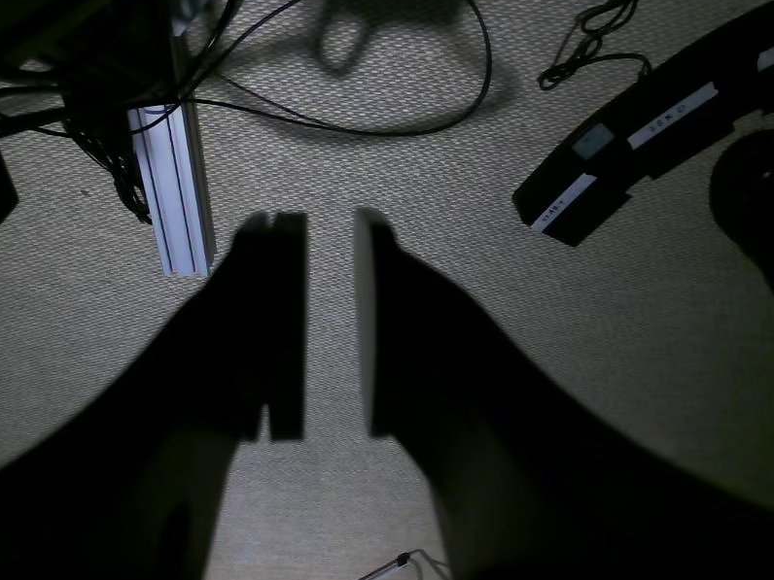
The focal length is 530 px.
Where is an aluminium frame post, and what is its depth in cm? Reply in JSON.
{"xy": [178, 192], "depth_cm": 68.6}
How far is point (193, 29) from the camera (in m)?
0.566
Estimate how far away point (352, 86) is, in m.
0.610
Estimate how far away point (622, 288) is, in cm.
78.2
